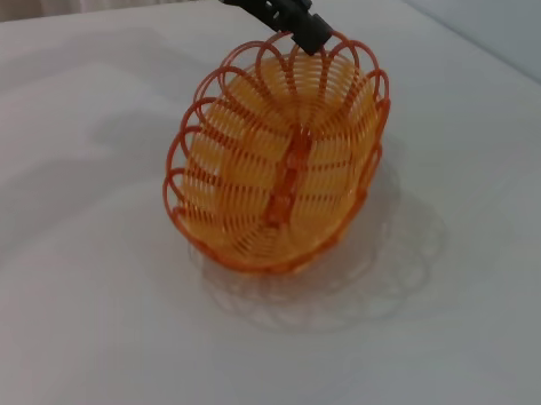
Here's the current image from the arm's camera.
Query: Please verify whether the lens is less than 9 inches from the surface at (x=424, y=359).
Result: No
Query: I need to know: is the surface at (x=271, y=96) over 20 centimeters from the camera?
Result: Yes
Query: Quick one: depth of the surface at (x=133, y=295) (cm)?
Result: 37.3
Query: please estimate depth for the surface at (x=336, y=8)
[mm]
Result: 764
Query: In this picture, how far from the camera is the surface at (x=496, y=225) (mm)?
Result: 418
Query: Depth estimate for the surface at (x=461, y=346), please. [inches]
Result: 13.2
